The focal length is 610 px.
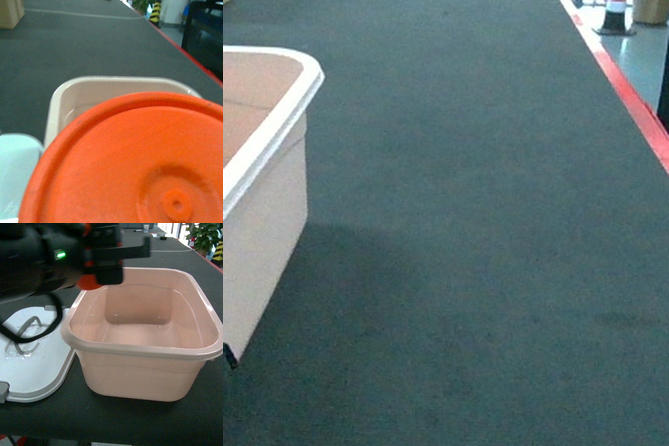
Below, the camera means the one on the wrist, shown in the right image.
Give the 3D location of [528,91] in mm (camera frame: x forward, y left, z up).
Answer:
(870, -116, 186)

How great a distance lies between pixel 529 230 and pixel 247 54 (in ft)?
0.91

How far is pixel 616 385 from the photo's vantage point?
0.39m

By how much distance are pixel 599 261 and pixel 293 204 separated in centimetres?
25.1

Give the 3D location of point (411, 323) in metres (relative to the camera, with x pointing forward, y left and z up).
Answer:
(0.430, 0.025, -0.071)

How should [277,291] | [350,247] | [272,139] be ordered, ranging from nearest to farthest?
[272,139] < [277,291] < [350,247]

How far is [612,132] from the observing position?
751mm

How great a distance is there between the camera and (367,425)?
354mm

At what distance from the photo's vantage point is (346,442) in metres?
0.34

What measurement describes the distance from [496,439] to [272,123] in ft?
0.74

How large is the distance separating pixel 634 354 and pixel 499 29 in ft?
2.83

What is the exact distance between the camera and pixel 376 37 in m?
1.08

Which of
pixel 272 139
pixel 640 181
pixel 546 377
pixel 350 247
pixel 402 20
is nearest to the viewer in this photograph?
pixel 272 139

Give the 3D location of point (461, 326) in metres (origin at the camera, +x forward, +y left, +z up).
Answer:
(0.429, -0.010, -0.073)

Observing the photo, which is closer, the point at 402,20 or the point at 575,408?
the point at 575,408

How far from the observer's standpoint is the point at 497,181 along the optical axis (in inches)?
24.72

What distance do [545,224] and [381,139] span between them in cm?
24.9

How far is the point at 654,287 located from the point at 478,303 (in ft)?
0.46

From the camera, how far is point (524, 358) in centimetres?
40.4

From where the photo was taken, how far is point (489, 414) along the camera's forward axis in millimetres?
364

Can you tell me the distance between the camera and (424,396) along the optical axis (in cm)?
37.3

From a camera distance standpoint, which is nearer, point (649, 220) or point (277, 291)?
point (277, 291)

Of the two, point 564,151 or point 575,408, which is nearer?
point 575,408
